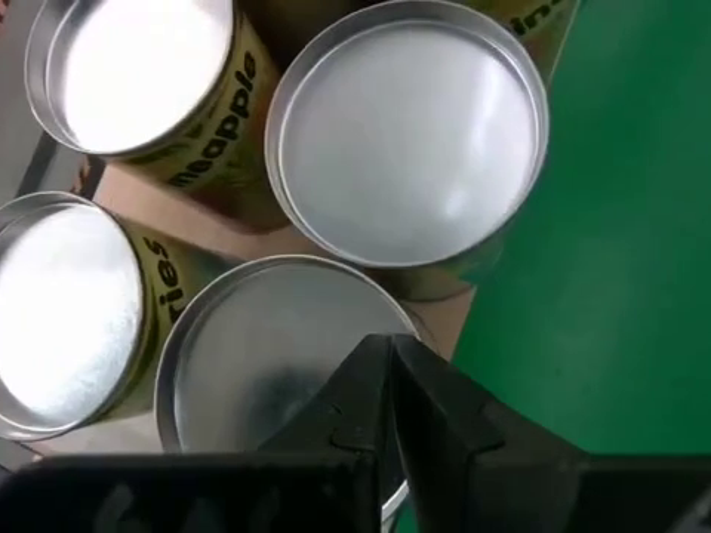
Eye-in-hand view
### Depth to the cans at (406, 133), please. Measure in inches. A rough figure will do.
About 5 inches

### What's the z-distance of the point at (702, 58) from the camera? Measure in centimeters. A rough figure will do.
About 33 centimeters

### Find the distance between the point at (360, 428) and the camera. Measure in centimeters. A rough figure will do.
About 6 centimeters

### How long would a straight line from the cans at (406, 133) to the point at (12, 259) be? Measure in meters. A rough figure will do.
About 0.11 meters

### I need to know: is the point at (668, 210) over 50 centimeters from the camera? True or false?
False

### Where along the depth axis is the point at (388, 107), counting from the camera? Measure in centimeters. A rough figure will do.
About 12 centimeters

